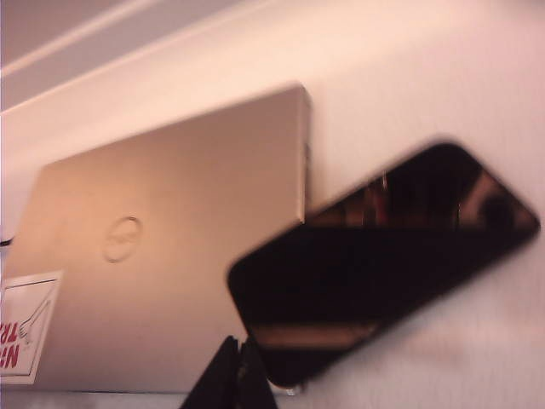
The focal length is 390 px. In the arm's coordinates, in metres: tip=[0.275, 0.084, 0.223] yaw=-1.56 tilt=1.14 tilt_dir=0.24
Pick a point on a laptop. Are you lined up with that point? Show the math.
Laptop: pixel (145, 217)
Spot straight below the gripper: (379, 402)
Offset right in the picture ~ -0.174 m
Offset up in the picture ~ 0.136 m
Picture right, in the arm's axes = (cos(yaw), sin(yaw)) = (cos(-1.56), sin(-1.56)) = (0.011, -1.000)
Picture up, in the arm's axes = (-sin(yaw), cos(yaw)) = (1.000, 0.011)
Move = offset right * picture right + offset up * picture up = -0.174 * (0.011, -1.000) + 0.136 * (1.000, 0.011) = (0.134, 0.175) m
Goal = tip + move = (0.275, 0.084) + (0.134, 0.175) = (0.409, 0.259) m
Length of the move = sqrt(0.134**2 + 0.175**2) = 0.220 m
Lined up (within 0.02 m)? 0.220 >= 0.02, so no
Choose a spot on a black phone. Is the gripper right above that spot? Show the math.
Black phone: pixel (318, 291)
Spot straight below the gripper: (379, 402)
Offset right in the picture ~ -0.021 m
Offset up in the picture ~ 0.054 m
Picture right, in the arm's axes = (cos(yaw), sin(yaw)) = (cos(-1.56), sin(-1.56)) = (0.011, -1.000)
Picture up, in the arm's axes = (-sin(yaw), cos(yaw)) = (1.000, 0.011)
Move = offset right * picture right + offset up * picture up = -0.021 * (0.011, -1.000) + 0.054 * (1.000, 0.011) = (0.054, 0.022) m
Goal = tip + move = (0.275, 0.084) + (0.054, 0.022) = (0.329, 0.106) m
Length of the move = sqrt(0.054**2 + 0.022**2) = 0.058 m
Lined up (within 0.02 m)? 0.058 >= 0.02, so no
